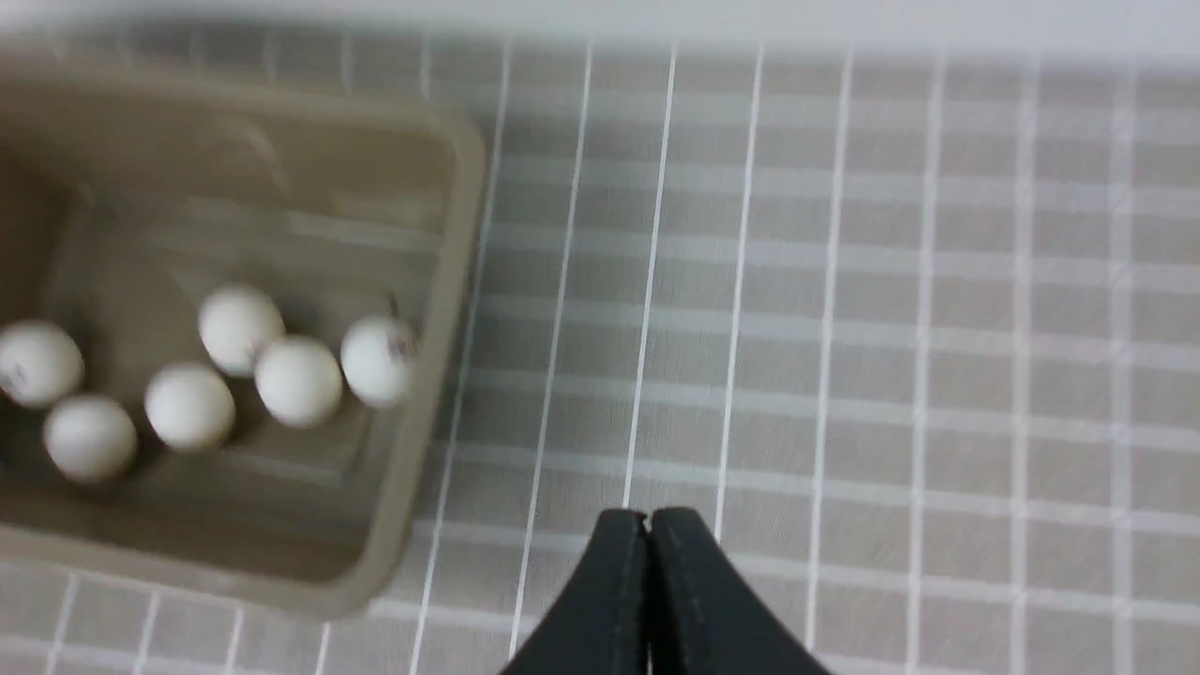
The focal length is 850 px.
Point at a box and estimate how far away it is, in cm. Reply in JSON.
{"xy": [451, 282], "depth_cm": 38.4}
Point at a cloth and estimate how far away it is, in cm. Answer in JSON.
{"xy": [843, 328], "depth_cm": 46.1}
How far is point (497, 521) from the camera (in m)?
0.451
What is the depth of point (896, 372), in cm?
45.2
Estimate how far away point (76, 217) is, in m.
0.510
